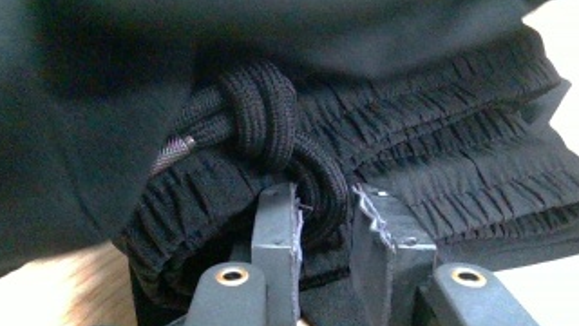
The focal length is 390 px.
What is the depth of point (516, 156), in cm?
14.7
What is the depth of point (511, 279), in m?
0.135
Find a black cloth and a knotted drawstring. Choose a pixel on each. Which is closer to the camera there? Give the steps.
Black cloth: at (438, 134), depth: about 13.8 cm
Knotted drawstring: at (241, 109), depth: about 10.9 cm
Depths: 10.9 < 13.8
Answer: knotted drawstring
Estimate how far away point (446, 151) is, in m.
0.143
